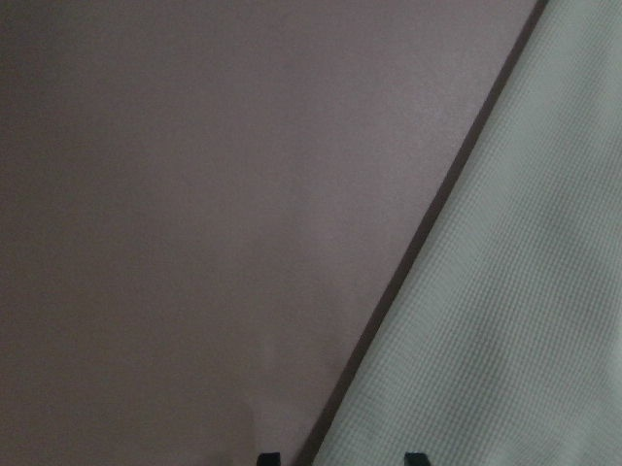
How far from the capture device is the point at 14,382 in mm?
137

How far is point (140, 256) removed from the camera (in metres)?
0.15

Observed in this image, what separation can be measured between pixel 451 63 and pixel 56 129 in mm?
159

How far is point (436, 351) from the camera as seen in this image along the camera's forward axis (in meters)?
0.18

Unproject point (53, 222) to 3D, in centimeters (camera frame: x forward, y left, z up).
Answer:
(14.3, 8.1, 0.4)

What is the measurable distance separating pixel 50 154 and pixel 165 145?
0.117ft

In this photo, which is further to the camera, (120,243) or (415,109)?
(415,109)

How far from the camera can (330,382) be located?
0.17m

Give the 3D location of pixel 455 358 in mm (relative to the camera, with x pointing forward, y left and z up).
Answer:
(181, -58, -49)

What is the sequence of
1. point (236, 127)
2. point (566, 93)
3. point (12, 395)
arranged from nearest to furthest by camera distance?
point (12, 395) < point (236, 127) < point (566, 93)

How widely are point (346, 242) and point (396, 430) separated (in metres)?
0.07

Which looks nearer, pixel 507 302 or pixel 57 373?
pixel 57 373

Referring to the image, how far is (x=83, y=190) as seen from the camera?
0.15 meters

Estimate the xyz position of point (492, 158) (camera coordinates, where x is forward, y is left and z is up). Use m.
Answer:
(0.202, -0.081, 0.034)

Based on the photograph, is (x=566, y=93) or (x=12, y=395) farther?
(x=566, y=93)

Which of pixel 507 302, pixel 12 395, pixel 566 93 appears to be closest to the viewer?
pixel 12 395

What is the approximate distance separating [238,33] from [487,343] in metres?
0.15

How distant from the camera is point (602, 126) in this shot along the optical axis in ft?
0.75

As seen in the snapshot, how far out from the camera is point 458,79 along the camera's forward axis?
0.657 ft

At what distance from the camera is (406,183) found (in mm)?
189

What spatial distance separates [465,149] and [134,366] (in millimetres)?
159

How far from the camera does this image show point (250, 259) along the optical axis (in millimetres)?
164

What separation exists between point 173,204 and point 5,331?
0.06 m
